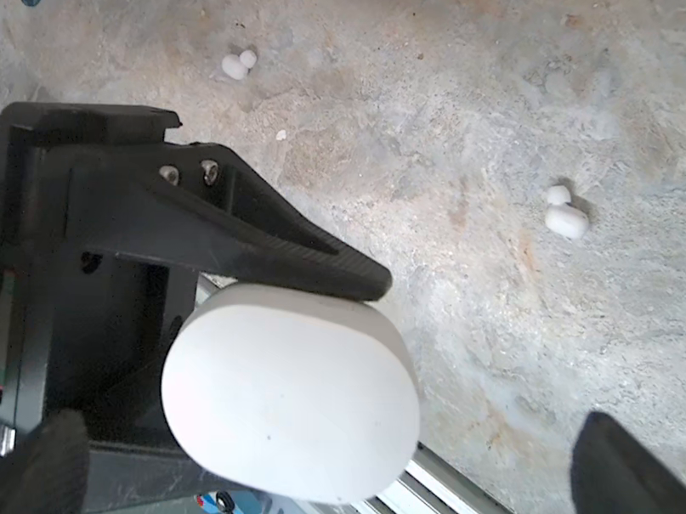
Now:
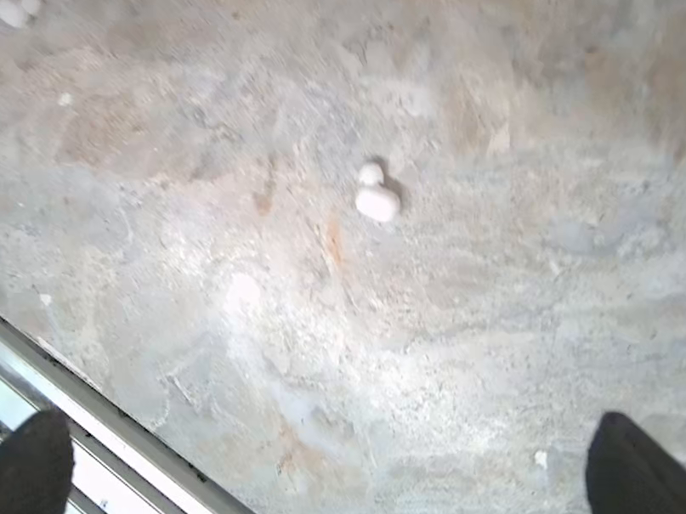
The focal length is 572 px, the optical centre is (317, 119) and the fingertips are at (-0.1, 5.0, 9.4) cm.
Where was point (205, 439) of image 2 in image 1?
[421, 416]
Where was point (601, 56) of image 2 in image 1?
out of view
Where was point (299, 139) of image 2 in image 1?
[487, 163]
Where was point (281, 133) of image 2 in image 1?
[470, 159]
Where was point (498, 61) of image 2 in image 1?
[683, 85]
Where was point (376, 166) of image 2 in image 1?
[562, 186]
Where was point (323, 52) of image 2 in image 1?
[504, 85]
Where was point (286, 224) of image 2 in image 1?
[480, 238]
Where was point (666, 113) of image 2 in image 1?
out of view
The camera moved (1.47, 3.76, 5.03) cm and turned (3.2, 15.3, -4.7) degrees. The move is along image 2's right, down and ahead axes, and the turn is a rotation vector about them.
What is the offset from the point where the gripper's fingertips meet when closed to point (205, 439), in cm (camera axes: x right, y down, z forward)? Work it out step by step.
In image 1: (421, 416)
Lens distortion: small, but non-square pixels can throw off triangulation
Depth ≈ 30.5 cm
Right of the camera ≈ -5.9 cm
Down from the camera ≈ 15.8 cm
From the fingertips = (right, down, depth) - fingertips = (-5.9, 15.8, 30.5) - (-0.1, 5.0, 9.4) = (-5.8, 10.8, 21.1) cm
Between the fingers? no
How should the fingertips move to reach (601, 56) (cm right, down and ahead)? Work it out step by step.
In image 1: out of view, so can't triangulate
Depth ≈ 25.5 cm
Right of the camera = (x - centre x) * depth / focal length = (601 - 317) * 25.5 / 572 = 12.7 cm
Down from the camera = (y - centre y) * depth / focal length = (56 - 119) * 25.5 / 572 = -2.8 cm
From the fingertips = (right, down, depth) - fingertips = (12.7, -2.8, 25.5) - (-0.1, 5.0, 9.4) = (12.8, -7.8, 16.1) cm
Between the fingers? no
